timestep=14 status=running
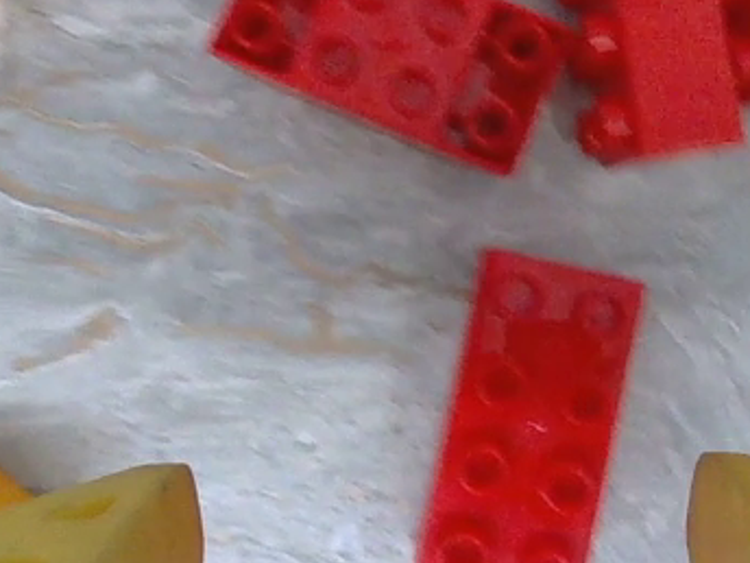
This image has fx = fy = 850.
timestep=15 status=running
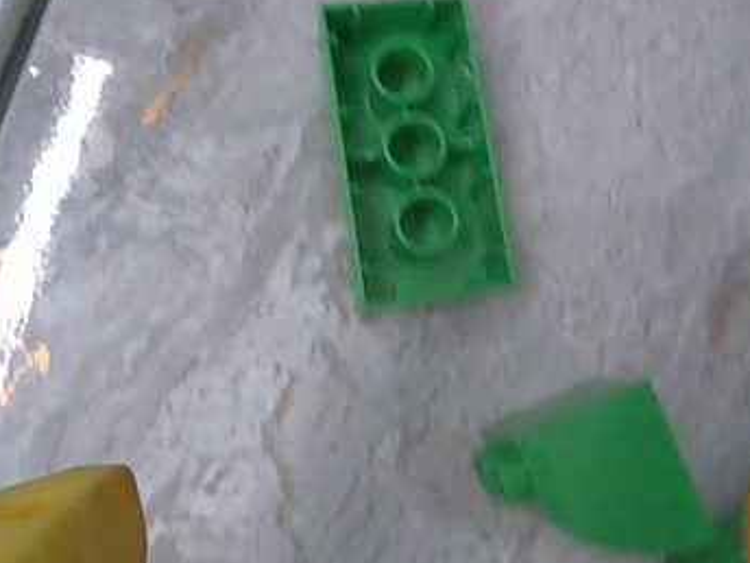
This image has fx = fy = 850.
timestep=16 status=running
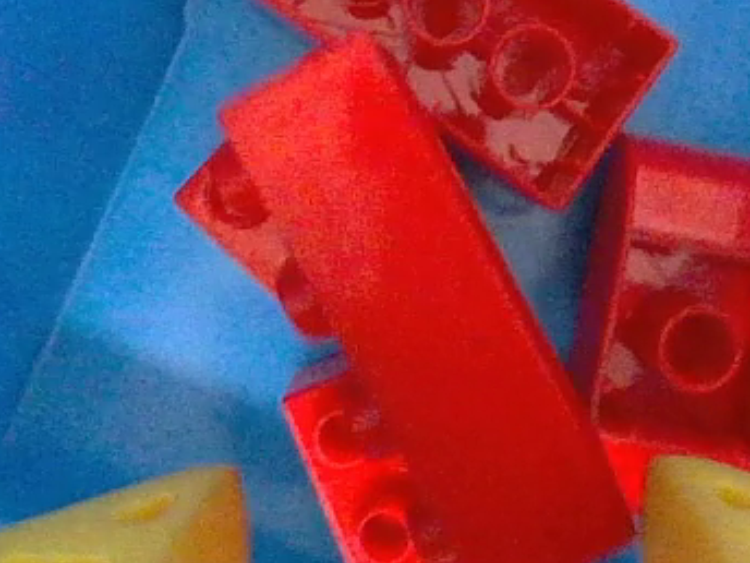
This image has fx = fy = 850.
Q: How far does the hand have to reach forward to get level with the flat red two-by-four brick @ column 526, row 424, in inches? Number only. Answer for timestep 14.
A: 2.2
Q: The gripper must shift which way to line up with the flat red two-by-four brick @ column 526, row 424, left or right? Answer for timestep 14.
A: right
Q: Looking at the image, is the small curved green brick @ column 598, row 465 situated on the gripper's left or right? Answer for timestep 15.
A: right
